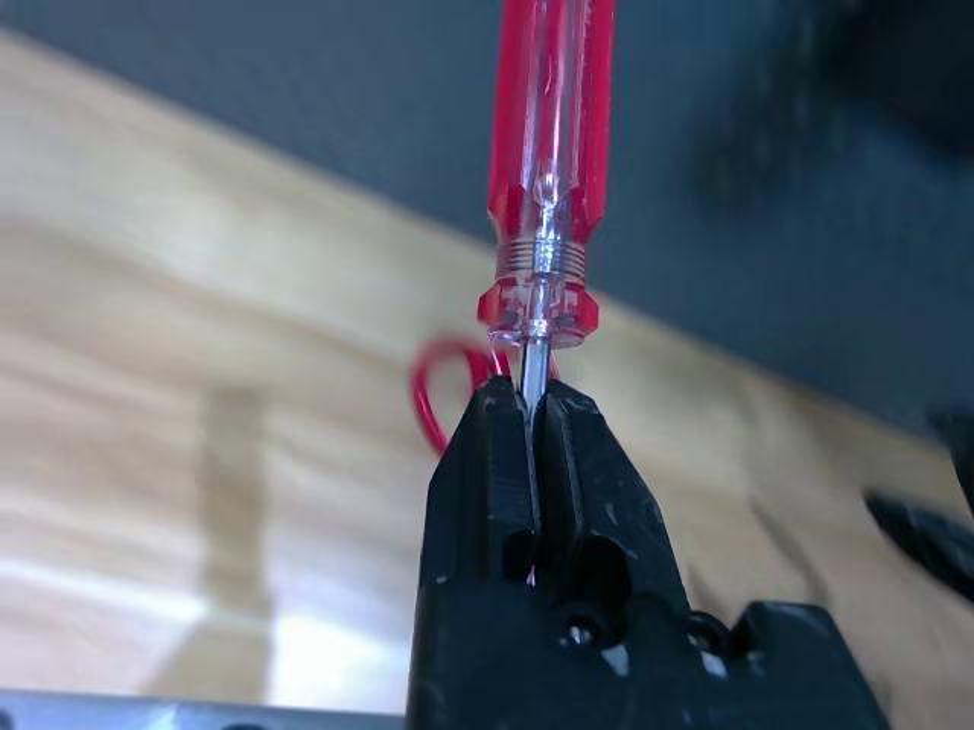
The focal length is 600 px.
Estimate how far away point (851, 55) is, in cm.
26.0
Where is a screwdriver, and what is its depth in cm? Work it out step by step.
Position in the image: (545, 228)
Endpoints: (489, 195), (604, 202)
Span in pixels = √((604 − 489)² + (202 − 195)²) = 115 px
True span ≈ 2.3 cm
Distance from the camera = focal length × true span ÷ span in pixels = 600 × 2.3 ÷ 115 = 12.0 cm
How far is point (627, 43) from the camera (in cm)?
26.8
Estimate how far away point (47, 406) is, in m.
0.233
